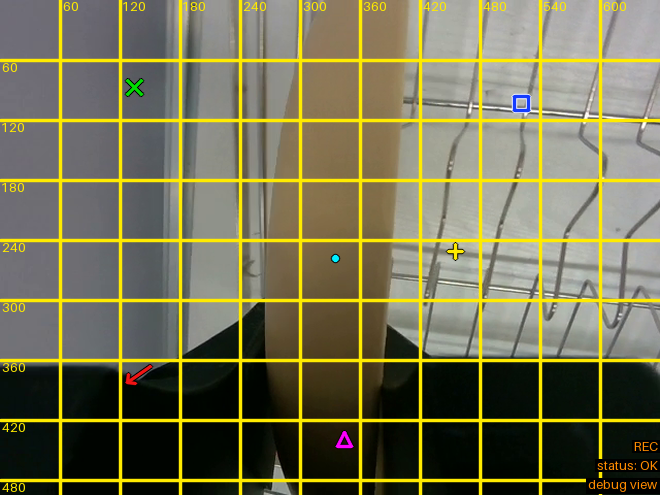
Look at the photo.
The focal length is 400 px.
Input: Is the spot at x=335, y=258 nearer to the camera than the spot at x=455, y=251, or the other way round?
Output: the spot at x=335, y=258
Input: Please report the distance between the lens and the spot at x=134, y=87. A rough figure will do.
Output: ~26 cm
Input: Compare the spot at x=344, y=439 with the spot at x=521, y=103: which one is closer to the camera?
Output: the spot at x=344, y=439
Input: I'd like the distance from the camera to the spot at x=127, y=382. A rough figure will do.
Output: ~4 cm
